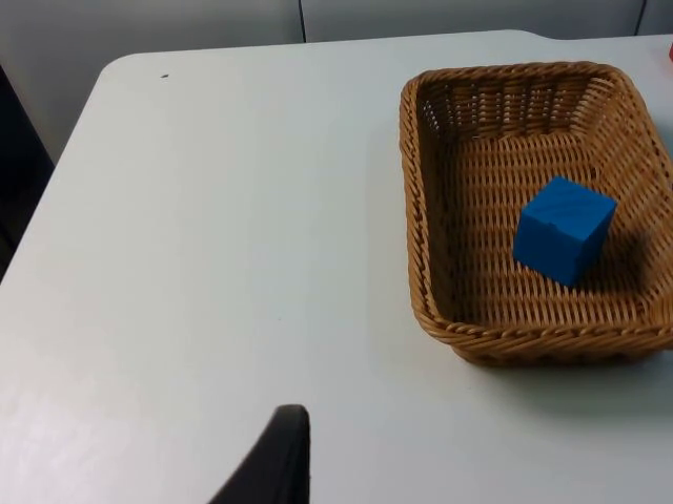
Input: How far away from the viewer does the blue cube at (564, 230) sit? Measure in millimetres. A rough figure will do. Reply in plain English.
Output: Around 459 millimetres.
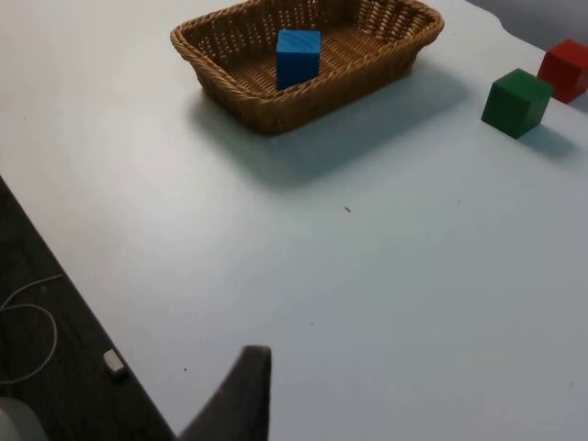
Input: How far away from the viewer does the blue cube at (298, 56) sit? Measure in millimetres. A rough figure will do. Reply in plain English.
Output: Around 636 millimetres.
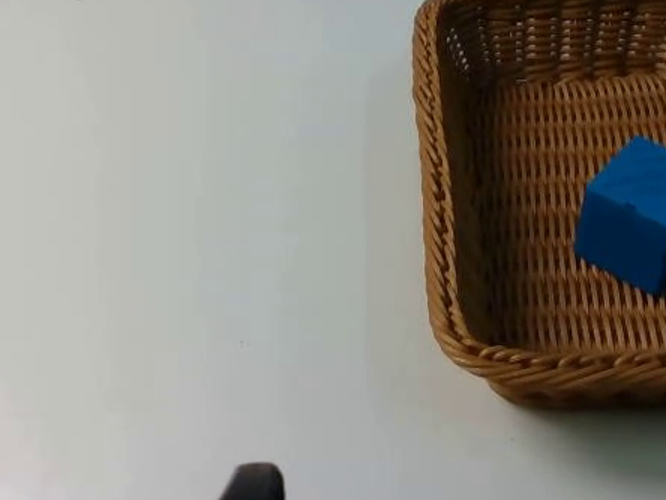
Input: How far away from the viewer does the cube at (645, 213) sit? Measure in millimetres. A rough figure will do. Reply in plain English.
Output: Around 460 millimetres.
